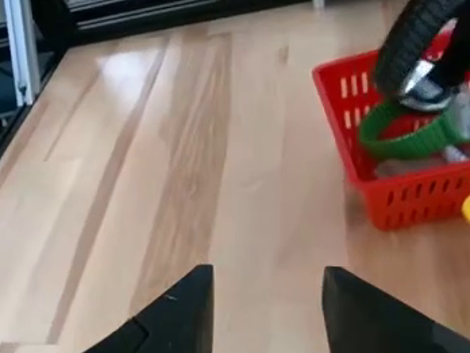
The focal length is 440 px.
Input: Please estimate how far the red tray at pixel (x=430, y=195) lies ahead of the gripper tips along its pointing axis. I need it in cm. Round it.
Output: About 12 centimetres.
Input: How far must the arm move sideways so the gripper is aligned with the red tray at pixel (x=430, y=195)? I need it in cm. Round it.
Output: 10 centimetres right to line up with the red tray at pixel (x=430, y=195).
